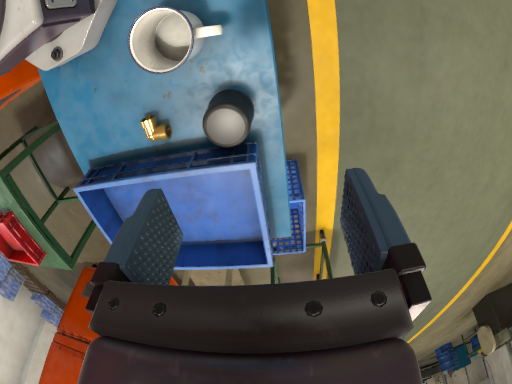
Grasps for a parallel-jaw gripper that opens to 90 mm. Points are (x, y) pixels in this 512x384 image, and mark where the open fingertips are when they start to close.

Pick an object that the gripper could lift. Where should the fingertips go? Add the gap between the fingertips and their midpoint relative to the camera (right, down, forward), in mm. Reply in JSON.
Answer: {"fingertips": [[136, 128], [182, 125]], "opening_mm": 88, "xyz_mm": [-168, -113, 389]}

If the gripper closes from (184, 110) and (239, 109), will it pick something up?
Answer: No

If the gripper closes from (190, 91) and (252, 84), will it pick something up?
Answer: No

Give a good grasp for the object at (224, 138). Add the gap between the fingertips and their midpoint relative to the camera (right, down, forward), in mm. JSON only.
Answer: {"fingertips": [[200, 108], [257, 126]], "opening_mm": 90, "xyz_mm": [-39, -111, 349]}

